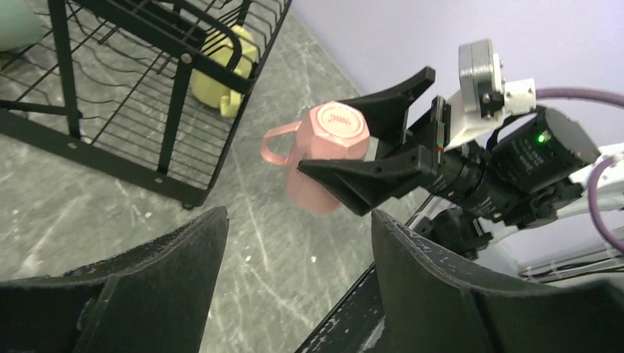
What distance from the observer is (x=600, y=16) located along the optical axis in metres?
0.539

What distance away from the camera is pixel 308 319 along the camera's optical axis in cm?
44.3

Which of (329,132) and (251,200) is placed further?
(251,200)

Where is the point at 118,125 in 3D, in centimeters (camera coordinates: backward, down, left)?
(-43.2, -7.3, 26.5)

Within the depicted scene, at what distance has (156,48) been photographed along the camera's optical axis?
1.722 ft

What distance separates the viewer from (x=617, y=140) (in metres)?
0.583

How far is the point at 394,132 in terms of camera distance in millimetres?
346

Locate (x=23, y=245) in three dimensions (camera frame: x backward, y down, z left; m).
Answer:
(-0.326, 0.070, 0.299)

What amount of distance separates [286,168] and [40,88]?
1.092 ft

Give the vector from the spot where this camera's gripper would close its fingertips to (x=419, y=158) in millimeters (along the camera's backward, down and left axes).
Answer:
(-93, -33, -88)

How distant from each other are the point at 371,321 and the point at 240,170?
1.030ft

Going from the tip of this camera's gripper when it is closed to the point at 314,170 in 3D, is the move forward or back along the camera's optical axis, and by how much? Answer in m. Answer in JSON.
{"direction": "forward", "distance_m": 0.154}

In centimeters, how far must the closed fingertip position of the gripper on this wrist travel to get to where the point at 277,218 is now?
35.7

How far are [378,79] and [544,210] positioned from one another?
59.1 centimetres

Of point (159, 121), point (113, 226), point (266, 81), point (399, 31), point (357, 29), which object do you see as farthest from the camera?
point (357, 29)

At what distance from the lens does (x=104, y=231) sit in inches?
14.57

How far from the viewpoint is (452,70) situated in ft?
2.338

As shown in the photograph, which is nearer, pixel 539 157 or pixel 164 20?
pixel 539 157

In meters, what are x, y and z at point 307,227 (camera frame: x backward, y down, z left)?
(-0.522, 0.080, 0.005)

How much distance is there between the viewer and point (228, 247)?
0.436 m

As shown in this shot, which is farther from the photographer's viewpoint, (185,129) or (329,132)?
(185,129)

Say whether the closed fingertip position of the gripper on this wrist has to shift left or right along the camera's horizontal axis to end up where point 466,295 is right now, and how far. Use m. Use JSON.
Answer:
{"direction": "right", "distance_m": 0.035}

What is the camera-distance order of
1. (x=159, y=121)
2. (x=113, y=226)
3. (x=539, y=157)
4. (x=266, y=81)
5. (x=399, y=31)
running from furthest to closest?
(x=399, y=31)
(x=266, y=81)
(x=159, y=121)
(x=113, y=226)
(x=539, y=157)

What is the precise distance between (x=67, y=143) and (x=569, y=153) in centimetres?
48.4

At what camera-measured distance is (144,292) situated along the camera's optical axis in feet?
0.249

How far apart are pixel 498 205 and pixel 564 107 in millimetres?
463

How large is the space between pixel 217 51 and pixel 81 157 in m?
0.220
